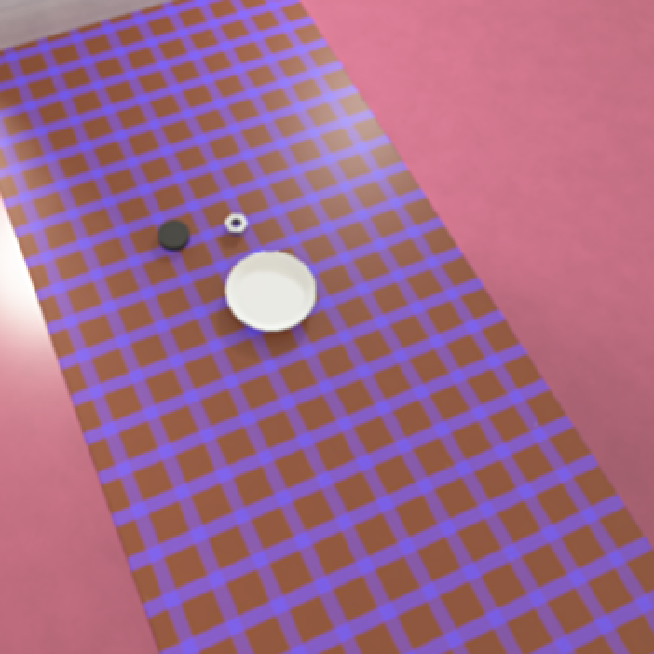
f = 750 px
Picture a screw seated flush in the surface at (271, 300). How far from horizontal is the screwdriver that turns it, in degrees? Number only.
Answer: 90
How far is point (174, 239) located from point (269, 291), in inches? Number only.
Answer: 5.8
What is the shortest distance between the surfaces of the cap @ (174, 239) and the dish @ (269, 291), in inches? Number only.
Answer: 3.1
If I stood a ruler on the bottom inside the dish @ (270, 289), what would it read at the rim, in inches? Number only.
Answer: 0.6
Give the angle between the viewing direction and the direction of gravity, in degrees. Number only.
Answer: 27
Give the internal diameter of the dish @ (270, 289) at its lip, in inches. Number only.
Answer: 4.4
